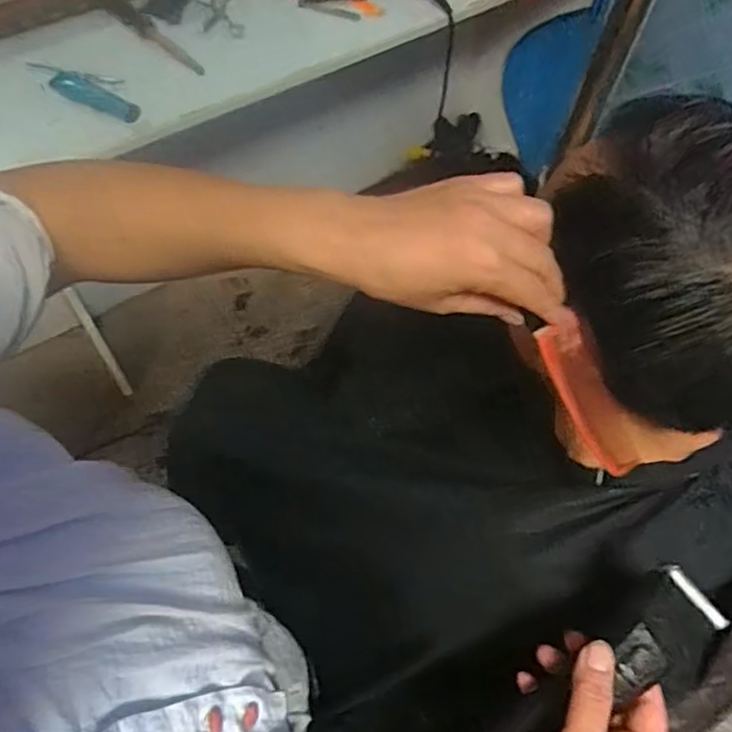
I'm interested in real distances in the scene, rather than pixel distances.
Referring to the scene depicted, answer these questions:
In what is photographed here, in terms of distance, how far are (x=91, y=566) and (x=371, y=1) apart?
114.1 cm

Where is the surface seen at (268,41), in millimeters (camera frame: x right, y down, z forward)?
(-169, -564, 1080)

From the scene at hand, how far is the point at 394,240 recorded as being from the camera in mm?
328

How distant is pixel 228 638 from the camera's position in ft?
0.957

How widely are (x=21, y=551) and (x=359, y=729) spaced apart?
43.5 centimetres

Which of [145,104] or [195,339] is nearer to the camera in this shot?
[145,104]

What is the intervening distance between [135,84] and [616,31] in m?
1.116

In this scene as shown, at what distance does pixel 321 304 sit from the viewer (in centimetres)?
170.6

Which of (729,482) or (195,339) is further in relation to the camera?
(195,339)

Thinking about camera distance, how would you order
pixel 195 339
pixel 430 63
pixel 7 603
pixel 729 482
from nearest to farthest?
1. pixel 7 603
2. pixel 729 482
3. pixel 430 63
4. pixel 195 339

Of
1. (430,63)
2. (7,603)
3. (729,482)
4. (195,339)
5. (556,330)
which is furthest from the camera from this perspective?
(195,339)

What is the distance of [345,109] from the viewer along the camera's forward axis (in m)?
1.541

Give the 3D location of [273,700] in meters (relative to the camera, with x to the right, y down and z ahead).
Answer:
(-0.045, 0.163, 0.303)

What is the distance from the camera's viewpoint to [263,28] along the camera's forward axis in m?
1.086

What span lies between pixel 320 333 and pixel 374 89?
0.603 meters

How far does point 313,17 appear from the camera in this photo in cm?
111.9

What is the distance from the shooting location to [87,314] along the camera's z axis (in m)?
1.531

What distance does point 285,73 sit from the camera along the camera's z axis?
108.1 centimetres

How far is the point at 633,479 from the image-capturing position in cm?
44.9

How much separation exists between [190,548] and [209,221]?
172mm

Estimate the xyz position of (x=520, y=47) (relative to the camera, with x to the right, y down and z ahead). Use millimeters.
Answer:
(401, -829, 1616)

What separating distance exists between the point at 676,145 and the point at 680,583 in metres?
0.245
